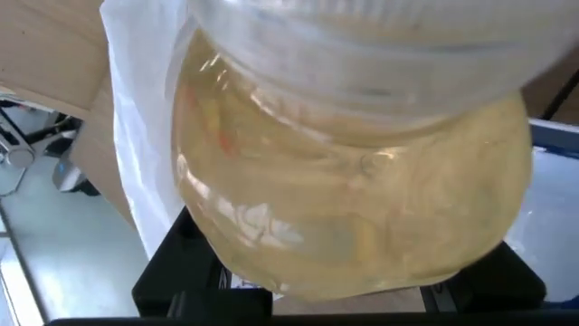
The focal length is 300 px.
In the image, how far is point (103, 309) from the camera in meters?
1.49

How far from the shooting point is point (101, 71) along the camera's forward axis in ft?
1.73

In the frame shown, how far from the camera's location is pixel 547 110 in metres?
0.20

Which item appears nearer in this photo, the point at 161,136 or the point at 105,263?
the point at 161,136

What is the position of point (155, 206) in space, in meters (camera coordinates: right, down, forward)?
(-0.100, 0.034, 0.222)

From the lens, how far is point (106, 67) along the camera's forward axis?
527 millimetres

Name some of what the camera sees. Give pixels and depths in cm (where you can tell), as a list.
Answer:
- bottle (362, 181)
- bag (135, 135): 21.3 cm

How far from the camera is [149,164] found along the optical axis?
0.22 metres

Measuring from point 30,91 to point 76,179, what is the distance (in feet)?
4.31

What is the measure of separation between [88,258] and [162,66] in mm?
1873

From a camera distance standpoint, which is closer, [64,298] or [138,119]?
[138,119]

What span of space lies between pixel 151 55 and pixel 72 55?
15.21 inches

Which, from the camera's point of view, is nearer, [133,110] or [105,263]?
[133,110]

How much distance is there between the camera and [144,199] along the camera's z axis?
0.22 metres

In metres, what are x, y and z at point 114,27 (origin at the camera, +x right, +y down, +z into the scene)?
(-0.117, -0.090, 0.199)

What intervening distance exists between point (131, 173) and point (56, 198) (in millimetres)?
2312

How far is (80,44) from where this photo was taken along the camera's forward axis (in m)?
0.49

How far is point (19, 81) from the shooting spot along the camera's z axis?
45.8 centimetres
